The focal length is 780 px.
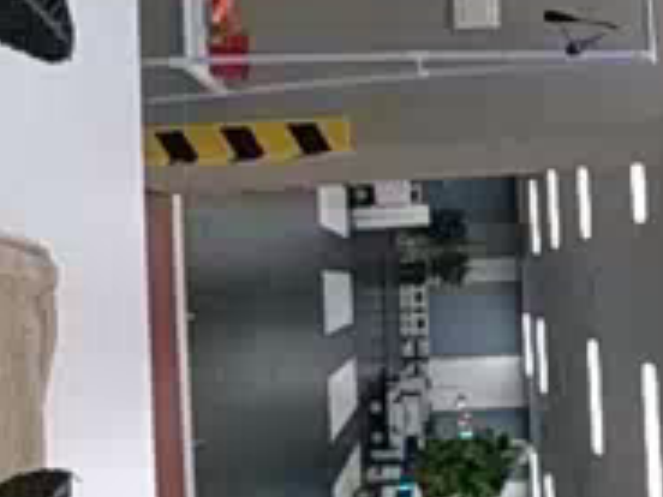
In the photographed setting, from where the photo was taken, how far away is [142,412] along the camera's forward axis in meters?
0.586

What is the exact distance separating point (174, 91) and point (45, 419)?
1822 millimetres

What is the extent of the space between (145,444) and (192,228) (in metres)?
2.852

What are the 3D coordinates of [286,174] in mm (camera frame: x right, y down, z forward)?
(-139, -235, 2518)

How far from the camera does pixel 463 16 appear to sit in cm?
211.0

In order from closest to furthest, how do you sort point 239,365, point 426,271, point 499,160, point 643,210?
point 499,160
point 239,365
point 643,210
point 426,271

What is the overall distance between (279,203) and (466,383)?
5064 millimetres

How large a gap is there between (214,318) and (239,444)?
0.709 m

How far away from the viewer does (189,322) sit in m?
3.284

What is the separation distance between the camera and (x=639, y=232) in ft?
20.830

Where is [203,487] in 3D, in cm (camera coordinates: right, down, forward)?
(-53.5, 101.4, 332.1)

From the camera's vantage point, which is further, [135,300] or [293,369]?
[293,369]

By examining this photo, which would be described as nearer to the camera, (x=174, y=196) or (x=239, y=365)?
(x=174, y=196)

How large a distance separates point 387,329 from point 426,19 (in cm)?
754.6

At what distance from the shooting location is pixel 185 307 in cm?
326.1

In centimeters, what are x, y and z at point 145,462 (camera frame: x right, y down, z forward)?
(-13.6, 15.9, 58.5)

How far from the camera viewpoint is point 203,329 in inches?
135.97

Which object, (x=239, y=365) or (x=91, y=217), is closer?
(x=91, y=217)

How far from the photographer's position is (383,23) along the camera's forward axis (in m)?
2.152

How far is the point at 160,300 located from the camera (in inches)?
115.59

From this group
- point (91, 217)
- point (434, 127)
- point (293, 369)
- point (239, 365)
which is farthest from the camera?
point (293, 369)

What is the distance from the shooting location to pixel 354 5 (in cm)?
216.8

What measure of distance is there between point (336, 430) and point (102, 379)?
6.681 metres
